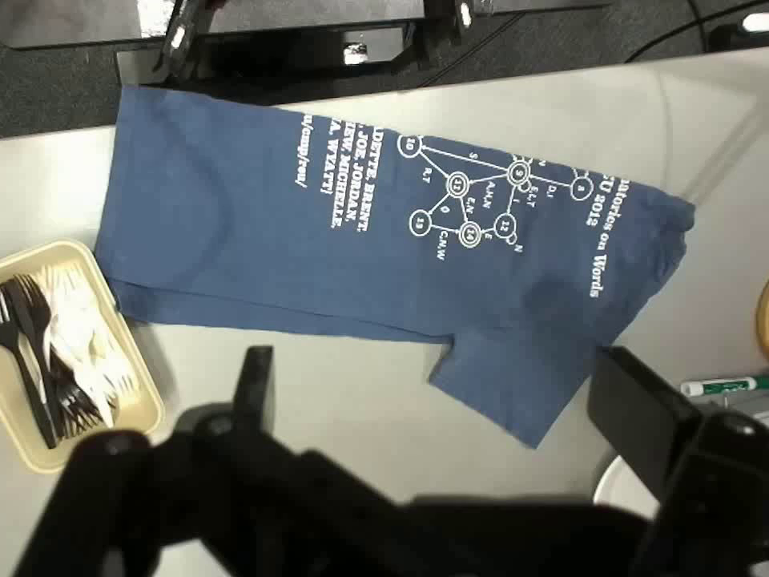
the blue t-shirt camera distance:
0.620 m
